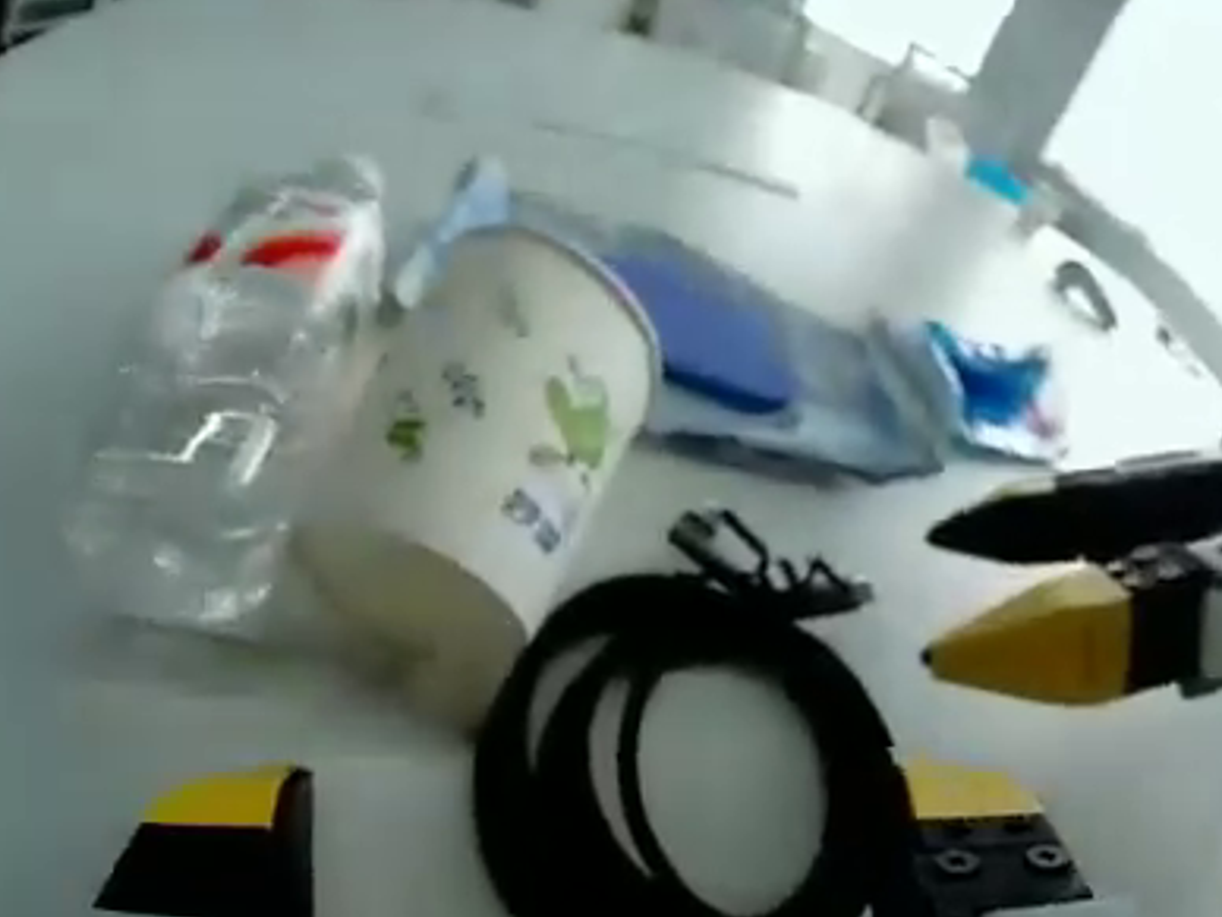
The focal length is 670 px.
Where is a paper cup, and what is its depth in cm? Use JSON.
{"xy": [505, 398], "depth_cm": 12.6}
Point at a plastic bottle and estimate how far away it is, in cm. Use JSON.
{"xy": [234, 376], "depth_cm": 12.6}
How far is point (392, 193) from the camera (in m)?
0.291
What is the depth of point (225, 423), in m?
0.122
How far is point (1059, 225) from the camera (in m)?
1.909
